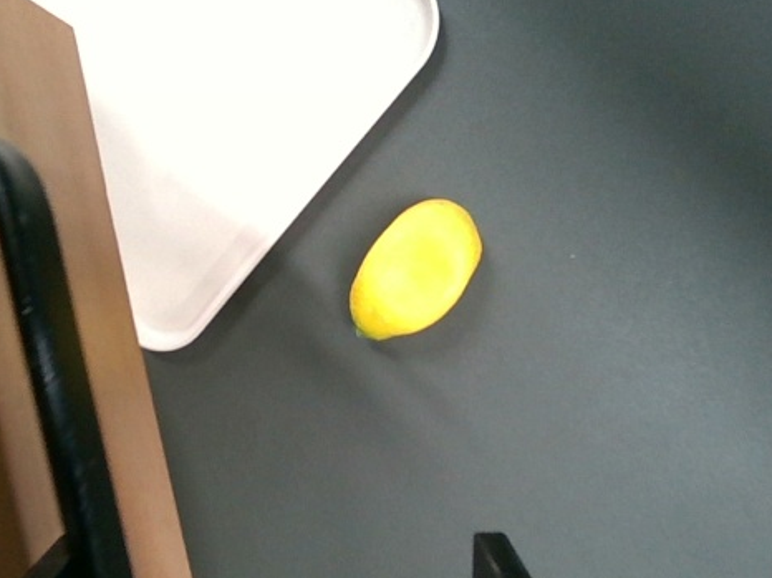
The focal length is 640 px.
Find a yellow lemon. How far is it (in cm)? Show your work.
Location: (414, 269)
Opposite edges: (364, 336), (465, 209)
Size in pixels = sqrt((465 - 364)**2 + (336 - 209)**2) = 162 px
Actual size ~ 8.7 cm
Distance from the camera = focal length * actual size / size in pixels = 640 * 8.7 / 162 = 34.4 cm
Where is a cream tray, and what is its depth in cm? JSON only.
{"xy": [229, 95], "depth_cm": 37.9}
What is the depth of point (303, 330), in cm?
39.1
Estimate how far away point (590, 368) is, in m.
0.363
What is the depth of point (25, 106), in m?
0.183
